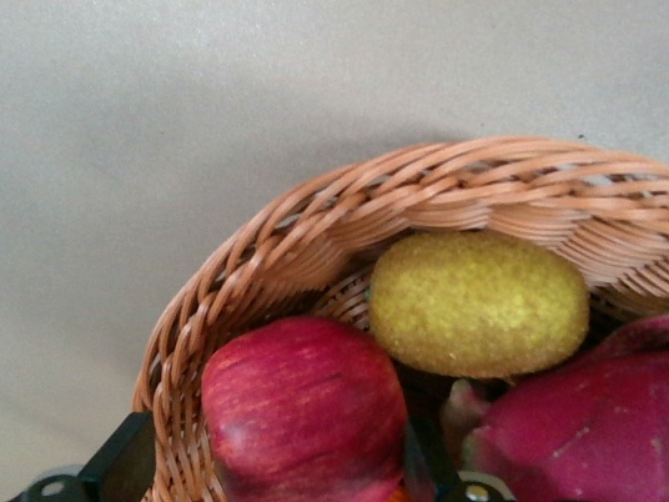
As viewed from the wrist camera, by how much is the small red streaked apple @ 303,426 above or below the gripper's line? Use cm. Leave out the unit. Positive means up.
2.0
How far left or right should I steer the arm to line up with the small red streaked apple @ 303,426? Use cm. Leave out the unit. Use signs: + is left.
-0.9
